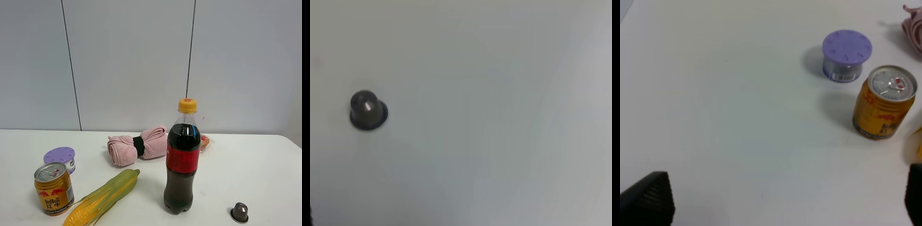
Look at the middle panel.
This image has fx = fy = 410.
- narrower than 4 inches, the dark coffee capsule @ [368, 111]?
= Yes.
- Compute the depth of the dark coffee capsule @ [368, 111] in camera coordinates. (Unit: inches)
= 14.7
